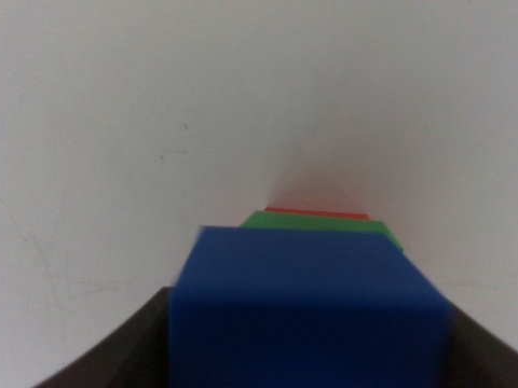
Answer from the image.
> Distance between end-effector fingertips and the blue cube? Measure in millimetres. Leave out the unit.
17
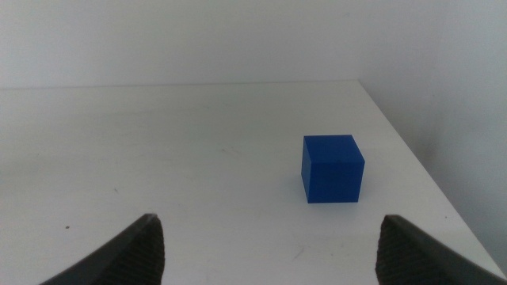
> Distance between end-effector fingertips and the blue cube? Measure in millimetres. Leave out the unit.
233
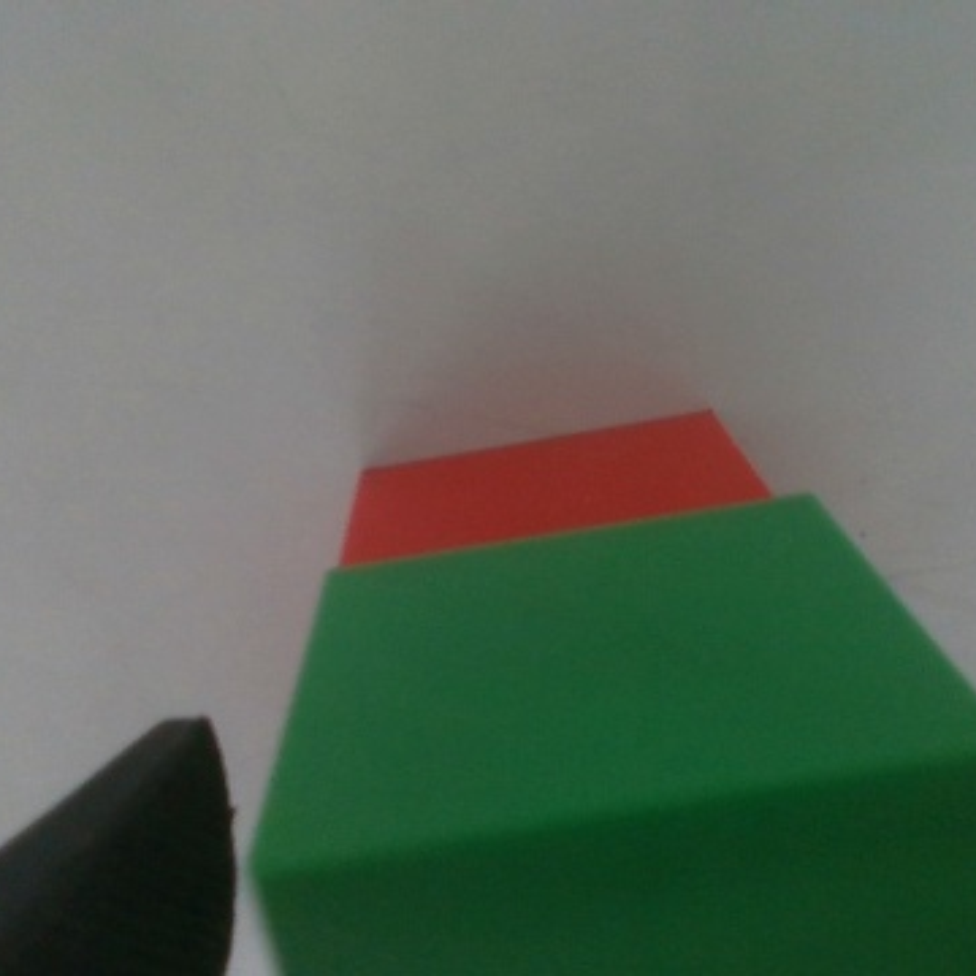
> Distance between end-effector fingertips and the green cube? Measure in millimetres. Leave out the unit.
31
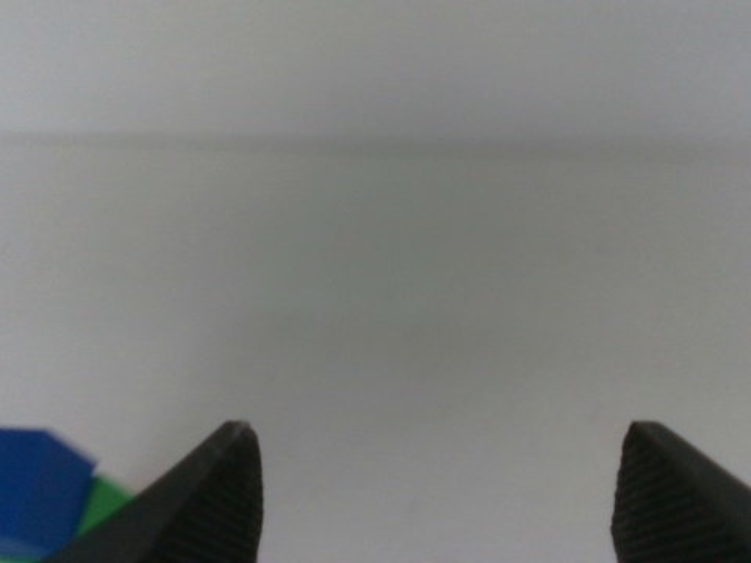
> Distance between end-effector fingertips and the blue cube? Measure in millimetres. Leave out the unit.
304
